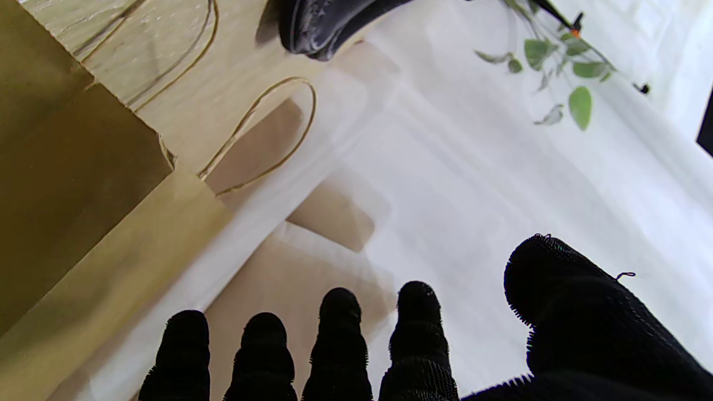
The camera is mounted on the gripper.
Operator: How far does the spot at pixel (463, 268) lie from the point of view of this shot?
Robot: about 0.60 meters
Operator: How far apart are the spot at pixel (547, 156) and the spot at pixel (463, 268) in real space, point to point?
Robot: about 0.33 meters
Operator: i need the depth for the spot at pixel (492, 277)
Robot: about 0.61 meters
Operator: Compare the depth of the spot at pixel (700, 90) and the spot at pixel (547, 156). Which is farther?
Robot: the spot at pixel (700, 90)
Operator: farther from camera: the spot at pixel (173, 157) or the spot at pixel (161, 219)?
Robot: the spot at pixel (161, 219)
